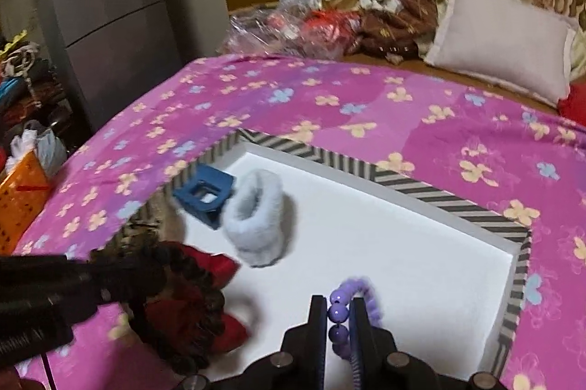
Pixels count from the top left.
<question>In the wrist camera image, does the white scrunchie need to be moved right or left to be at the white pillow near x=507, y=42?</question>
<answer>Right.</answer>
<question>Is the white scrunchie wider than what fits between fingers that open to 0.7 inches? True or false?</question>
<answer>True.</answer>
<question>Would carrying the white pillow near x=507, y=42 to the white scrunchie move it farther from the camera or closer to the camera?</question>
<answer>Closer.</answer>
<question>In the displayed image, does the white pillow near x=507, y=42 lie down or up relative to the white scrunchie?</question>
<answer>Up.</answer>
